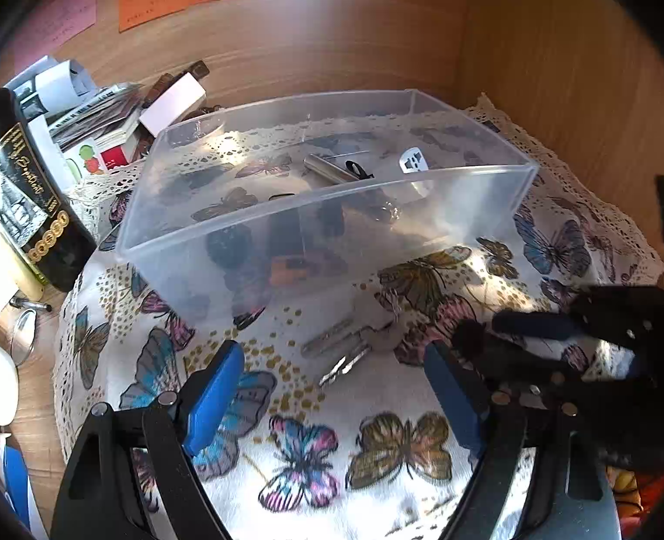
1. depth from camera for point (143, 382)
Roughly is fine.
12 cm
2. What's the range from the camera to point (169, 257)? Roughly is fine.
10 cm
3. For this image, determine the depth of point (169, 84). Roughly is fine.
19 cm
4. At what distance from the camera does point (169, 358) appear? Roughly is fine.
13 cm
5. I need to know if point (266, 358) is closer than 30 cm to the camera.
yes
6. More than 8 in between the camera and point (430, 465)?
no
